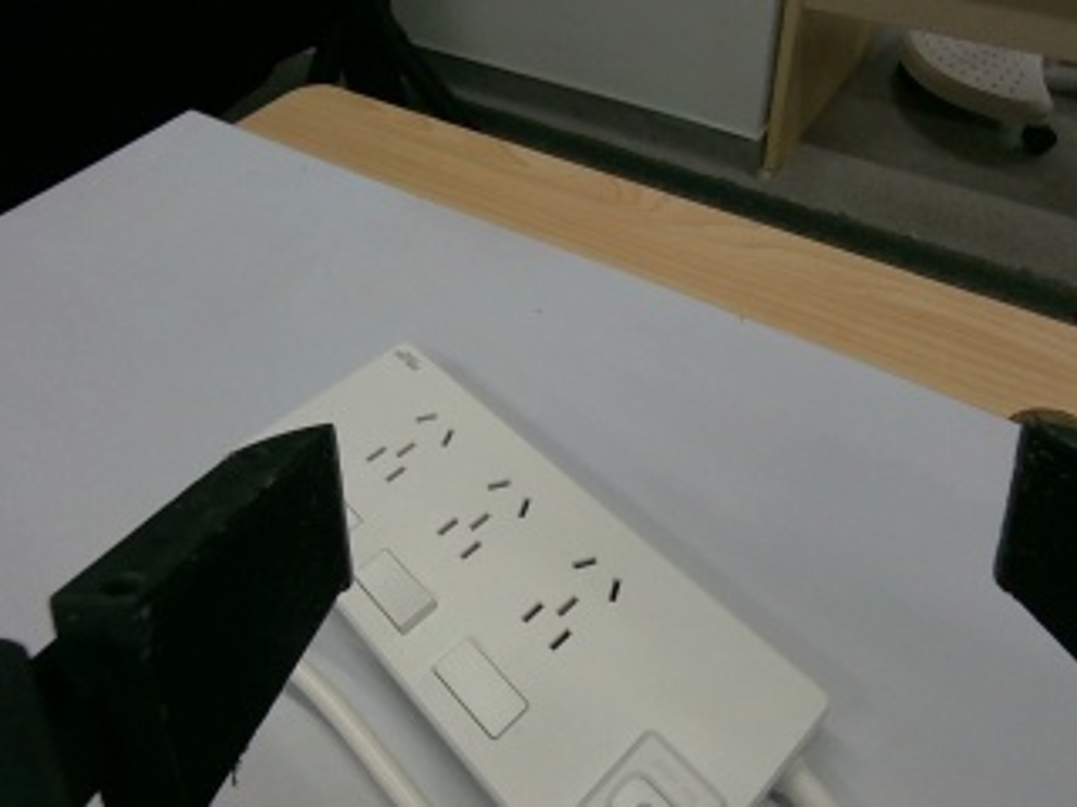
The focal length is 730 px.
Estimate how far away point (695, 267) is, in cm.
40.1
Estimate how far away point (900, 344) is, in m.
0.359
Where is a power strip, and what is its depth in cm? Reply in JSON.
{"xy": [607, 697], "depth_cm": 21.1}
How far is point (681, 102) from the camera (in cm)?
147.1
